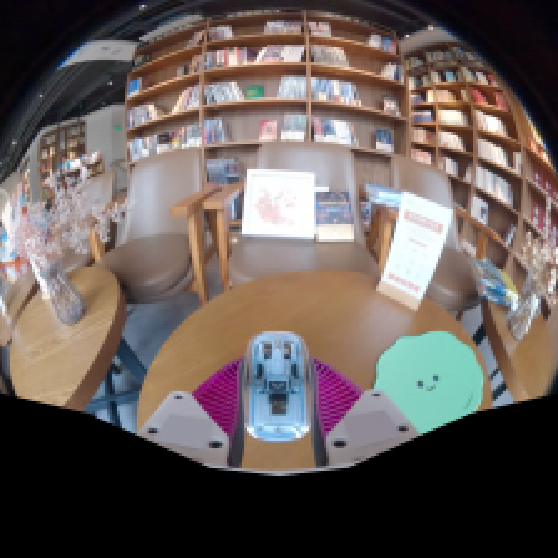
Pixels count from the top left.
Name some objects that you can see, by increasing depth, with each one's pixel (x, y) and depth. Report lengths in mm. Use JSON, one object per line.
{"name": "green smiley coaster", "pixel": [434, 379], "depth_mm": 255}
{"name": "white sign stand", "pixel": [422, 227], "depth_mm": 332}
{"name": "brown leather chair", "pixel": [454, 287], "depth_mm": 614}
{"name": "brown leather chair", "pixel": [252, 257], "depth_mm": 748}
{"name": "brown leather chair", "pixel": [150, 260], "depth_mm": 750}
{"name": "dark book", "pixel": [335, 215], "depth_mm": 861}
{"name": "white picture board", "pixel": [277, 203], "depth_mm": 871}
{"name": "dark book", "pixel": [384, 143], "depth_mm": 1494}
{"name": "dark book", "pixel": [163, 140], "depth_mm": 1504}

